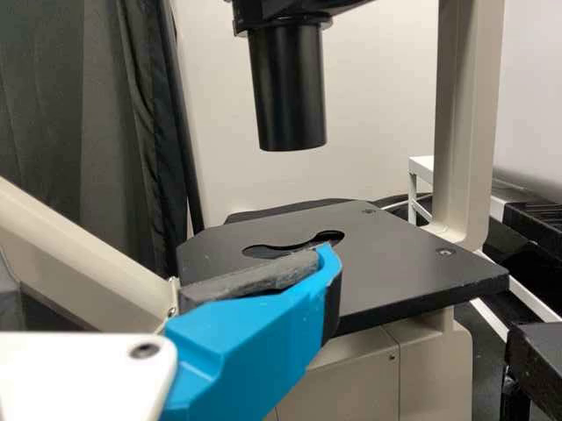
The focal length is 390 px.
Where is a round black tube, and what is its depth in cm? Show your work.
Pixel: (285, 52)
Endpoints: (283, 25), (296, 149)
Size in the image = sqrt((296 - 283)^2 + (149 - 25)^2) = 125 px
Actual size: about 6.8 cm
Depth = focal length * actual size / size in the image = 390 * 6.8 / 125 = 21.2 cm
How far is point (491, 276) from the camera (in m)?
0.220
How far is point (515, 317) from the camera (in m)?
0.442
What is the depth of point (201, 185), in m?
0.914
